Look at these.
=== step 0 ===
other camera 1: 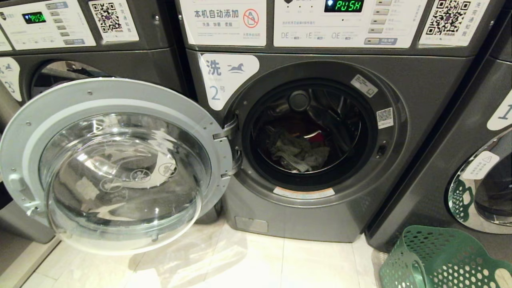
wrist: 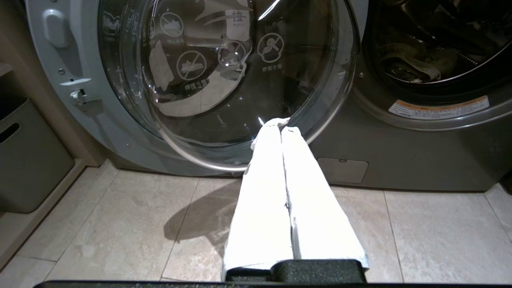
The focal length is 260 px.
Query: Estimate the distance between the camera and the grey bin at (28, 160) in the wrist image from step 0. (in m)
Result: 0.808 m
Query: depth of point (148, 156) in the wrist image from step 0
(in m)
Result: 0.474 m
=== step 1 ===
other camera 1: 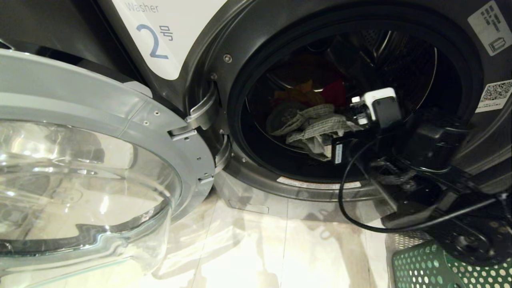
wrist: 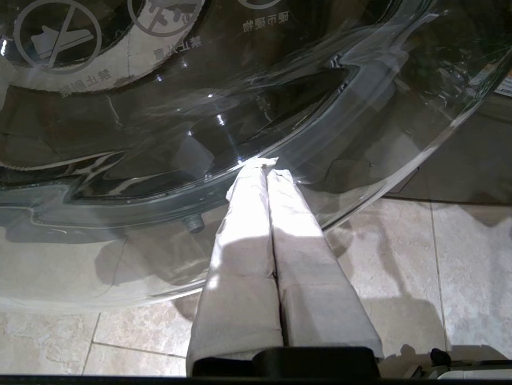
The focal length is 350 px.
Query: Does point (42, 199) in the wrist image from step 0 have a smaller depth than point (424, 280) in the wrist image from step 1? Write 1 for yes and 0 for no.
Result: 0
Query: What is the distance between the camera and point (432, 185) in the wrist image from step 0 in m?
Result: 0.870 m
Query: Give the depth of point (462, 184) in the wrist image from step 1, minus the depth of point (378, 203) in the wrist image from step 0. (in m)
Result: -0.163 m
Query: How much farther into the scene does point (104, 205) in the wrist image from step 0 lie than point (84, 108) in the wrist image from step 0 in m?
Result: 0.530 m
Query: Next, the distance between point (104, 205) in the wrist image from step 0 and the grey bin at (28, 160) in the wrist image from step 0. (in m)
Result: 0.262 m
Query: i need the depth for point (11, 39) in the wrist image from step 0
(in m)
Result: 0.684 m
